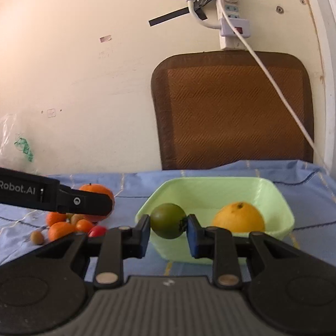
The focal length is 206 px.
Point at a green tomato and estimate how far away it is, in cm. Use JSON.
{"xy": [167, 220], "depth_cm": 13.3}
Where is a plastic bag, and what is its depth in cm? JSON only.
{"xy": [3, 143], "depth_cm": 50.1}
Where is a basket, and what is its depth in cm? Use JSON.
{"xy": [229, 187], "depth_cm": 32.4}
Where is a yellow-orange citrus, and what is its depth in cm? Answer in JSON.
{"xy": [238, 218], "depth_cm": 19.8}
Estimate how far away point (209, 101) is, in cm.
42.5
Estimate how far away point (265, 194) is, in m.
0.28
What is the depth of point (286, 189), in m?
0.36
